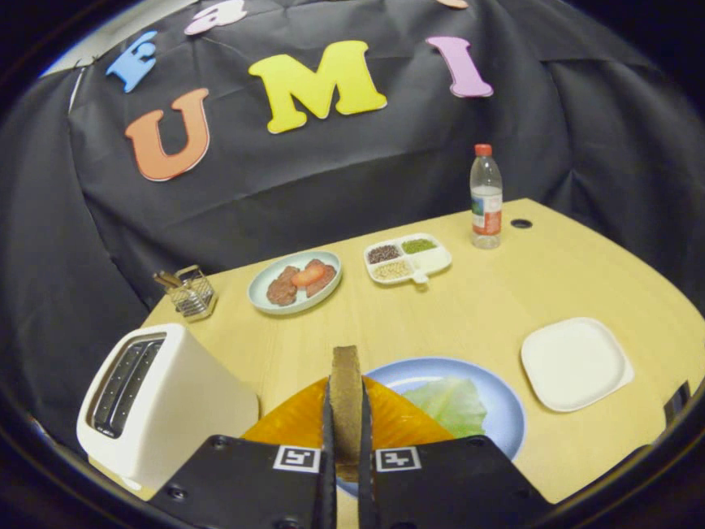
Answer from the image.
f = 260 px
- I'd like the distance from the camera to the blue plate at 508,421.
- 17.3 cm
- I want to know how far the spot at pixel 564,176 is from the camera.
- 71.6 cm
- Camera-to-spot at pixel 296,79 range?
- 55.6 cm
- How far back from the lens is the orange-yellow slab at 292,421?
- 9.0 cm
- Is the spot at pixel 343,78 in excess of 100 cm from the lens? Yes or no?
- No
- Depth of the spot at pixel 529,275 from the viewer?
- 39.2 cm
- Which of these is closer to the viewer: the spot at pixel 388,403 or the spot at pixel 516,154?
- The spot at pixel 388,403
